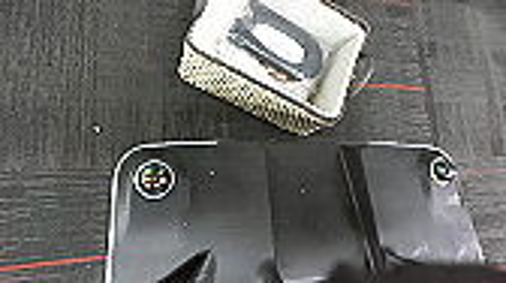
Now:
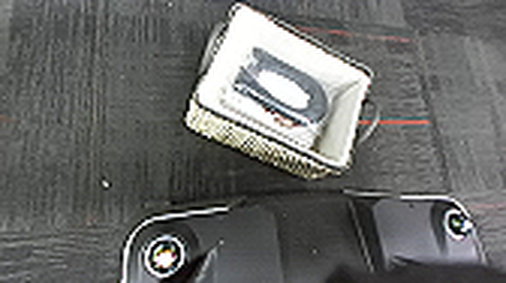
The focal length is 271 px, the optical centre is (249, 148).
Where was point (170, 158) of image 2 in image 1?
[163, 108]
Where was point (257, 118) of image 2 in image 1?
[251, 70]
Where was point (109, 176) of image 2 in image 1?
[101, 122]
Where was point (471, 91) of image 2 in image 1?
[468, 60]
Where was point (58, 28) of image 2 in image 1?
out of view
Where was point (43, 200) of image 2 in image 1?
[35, 141]
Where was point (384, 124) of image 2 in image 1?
[378, 88]
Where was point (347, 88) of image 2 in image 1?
[344, 44]
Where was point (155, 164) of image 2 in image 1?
[147, 112]
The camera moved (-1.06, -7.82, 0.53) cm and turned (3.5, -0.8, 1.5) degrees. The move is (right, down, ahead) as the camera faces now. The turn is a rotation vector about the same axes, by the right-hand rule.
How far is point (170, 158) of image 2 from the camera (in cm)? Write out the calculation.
Match in image 1: (163, 108)
Lens distortion: small
With the camera's turn undone = (163, 108) rotated by (-3.5, 0.8, -1.5) degrees = (167, 127)
Shift in y = 127 - 158 = -31 px
Pixels from centre = 127 - 148 = -21 px
Depth = (focal length * move down - pixels from centre * move ahead) / shift = (271 * (-7.82) - (-21) * 0.53) / (-31) = (-2119.22 - (-11.13)) / (-31) = -2108.09 / (-31) = 68.0 cm
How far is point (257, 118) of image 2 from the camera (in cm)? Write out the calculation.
Match in image 1: (251, 70)
Lens distortion: small
With the camera's turn undone = (251, 70) rotated by (-3.5, 0.8, -1.5) degrees = (253, 88)
Shift in y = 88 - 118 = -30 px
Pixels from centre = 88 - 148 = -60 px
Depth = (focal length * move down - pixels from centre * move ahead) / shift = (271 * (-7.82) - (-60) * 0.53) / (-30) = (-2119.22 - (-31.8)) / (-30) = -2087.42 / (-30) = 69.6 cm
